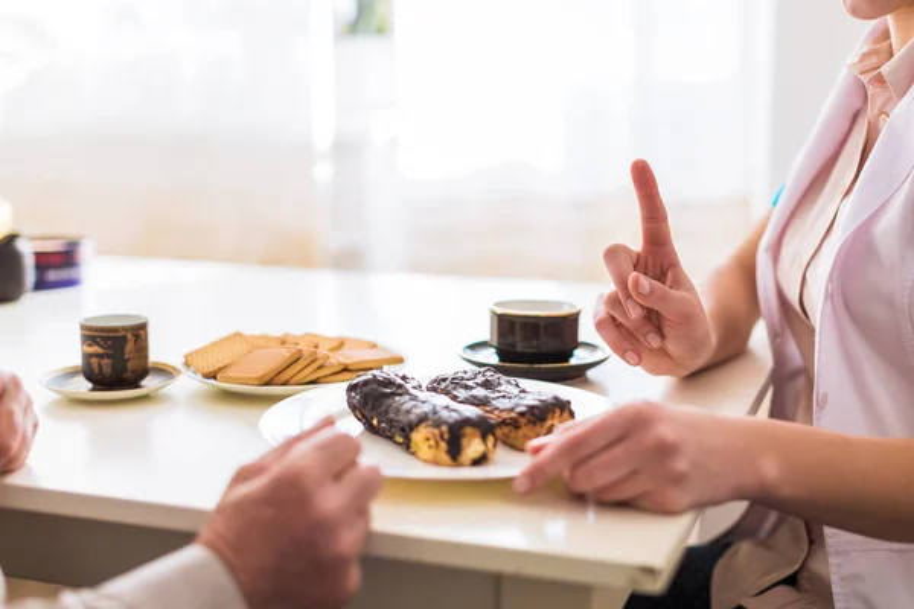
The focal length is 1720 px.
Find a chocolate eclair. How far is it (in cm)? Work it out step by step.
Location: (421, 420)
Opposite edges: (348, 387), (494, 452)
Apparent span = √((494 − 348)² + (452 − 387)²) = 160 px
Real span ≈ 11.4 cm
Distance = focal length × real span ÷ apparent span = 1720 × 11.4 ÷ 160 = 122.5 cm
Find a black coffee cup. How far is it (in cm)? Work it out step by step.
Location: (533, 331)
Opposite edges: (491, 329), (576, 332)
Apparent span = √((576 − 491)² + (332 − 329)²) = 85 px
Real span ≈ 7.5 cm
Distance = focal length × real span ÷ apparent span = 1720 × 7.5 ÷ 85 = 151.8 cm
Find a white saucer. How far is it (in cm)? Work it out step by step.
Location: (89, 393)
Opposite edges: (41, 385), (180, 375)
Apparent span = √((180 − 41)² + (385 − 375)²) = 139 px
Real span ≈ 11.8 cm
Distance = focal length × real span ÷ apparent span = 1720 × 11.8 ÷ 139 = 146.0 cm
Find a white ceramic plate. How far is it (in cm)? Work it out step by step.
Location: (393, 454)
Opposite edges: (259, 427), (604, 411)
Apparent span = √((604 − 259)² + (427 − 411)²) = 345 px
Real span ≈ 25.9 cm
Distance = focal length × real span ÷ apparent span = 1720 × 25.9 ÷ 345 = 129.1 cm
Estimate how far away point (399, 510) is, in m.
1.168
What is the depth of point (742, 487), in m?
1.200
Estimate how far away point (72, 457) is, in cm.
127.9
